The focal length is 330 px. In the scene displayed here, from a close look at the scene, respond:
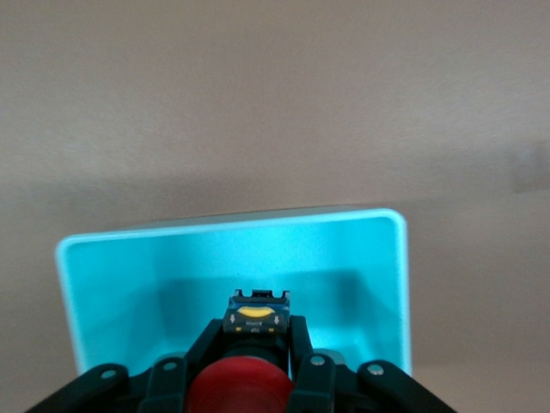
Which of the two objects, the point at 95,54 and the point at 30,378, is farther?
the point at 30,378

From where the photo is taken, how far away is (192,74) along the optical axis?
19.4 cm

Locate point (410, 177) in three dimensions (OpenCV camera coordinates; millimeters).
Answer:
(80, -20, 200)

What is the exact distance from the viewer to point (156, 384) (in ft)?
0.313

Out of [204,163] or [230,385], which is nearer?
[230,385]

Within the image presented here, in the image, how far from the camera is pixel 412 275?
208 millimetres

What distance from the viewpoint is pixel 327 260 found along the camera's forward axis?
20.7cm

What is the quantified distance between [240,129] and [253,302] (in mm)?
102

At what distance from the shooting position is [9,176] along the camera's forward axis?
205 millimetres

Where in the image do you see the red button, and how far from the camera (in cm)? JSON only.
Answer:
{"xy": [238, 388], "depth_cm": 9.7}

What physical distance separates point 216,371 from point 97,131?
16.4cm

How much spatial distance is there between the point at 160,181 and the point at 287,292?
0.345 ft

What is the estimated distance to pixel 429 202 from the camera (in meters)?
0.202

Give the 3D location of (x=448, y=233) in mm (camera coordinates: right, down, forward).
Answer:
(105, 14, 205)

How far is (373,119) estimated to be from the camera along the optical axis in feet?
0.642

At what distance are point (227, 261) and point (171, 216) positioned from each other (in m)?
0.045

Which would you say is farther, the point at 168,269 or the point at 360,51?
the point at 168,269

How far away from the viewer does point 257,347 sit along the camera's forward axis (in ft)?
0.427
